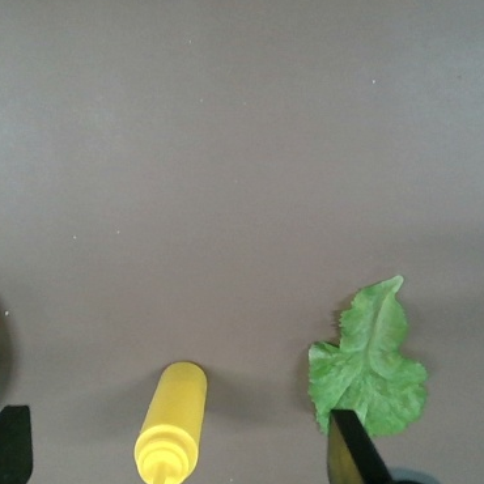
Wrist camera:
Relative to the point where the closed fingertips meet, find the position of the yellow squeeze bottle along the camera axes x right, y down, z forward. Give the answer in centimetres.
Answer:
(-2.6, 9.4, 19.7)
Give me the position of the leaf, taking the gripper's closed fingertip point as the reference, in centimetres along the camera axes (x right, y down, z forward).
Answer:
(14.9, 7.4, 32.3)
